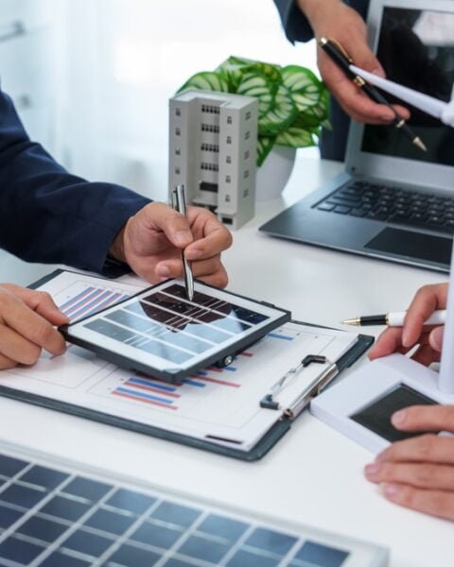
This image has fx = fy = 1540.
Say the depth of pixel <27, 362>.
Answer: 1383 mm or so.
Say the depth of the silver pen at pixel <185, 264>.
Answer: 1484 mm or so.
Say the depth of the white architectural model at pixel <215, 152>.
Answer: 1783 mm or so.
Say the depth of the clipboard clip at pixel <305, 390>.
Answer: 1350 mm or so.
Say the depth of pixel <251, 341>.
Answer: 1393 mm or so.
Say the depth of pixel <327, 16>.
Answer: 1861 mm or so.
